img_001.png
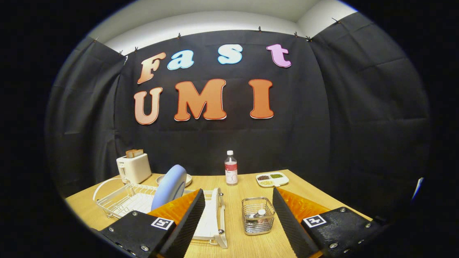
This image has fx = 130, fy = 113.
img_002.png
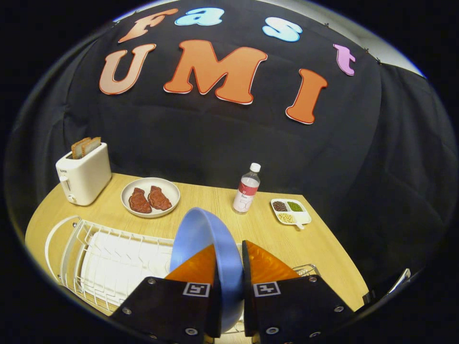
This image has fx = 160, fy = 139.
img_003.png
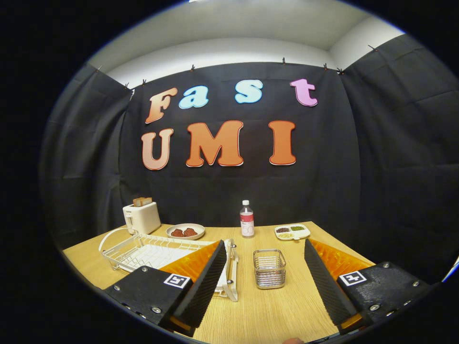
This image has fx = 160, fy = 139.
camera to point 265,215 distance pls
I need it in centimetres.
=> 84.6
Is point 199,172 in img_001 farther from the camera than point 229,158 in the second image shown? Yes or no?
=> Yes.
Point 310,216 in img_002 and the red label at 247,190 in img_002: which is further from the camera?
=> point 310,216 in img_002
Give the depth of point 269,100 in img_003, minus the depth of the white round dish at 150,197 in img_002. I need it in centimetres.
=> 42.2
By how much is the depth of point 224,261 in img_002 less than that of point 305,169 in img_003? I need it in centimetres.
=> 72.1
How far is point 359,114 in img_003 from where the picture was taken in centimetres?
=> 65.5
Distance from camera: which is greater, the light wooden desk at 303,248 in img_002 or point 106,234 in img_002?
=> light wooden desk at 303,248 in img_002
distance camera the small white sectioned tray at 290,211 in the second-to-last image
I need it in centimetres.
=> 53.7
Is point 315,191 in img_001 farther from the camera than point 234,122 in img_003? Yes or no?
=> No.
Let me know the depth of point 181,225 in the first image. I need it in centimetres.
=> 6.6
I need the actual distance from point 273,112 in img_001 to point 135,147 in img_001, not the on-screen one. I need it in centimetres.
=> 108.0
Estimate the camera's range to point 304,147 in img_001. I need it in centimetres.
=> 78.4
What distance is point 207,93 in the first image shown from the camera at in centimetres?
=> 84.4
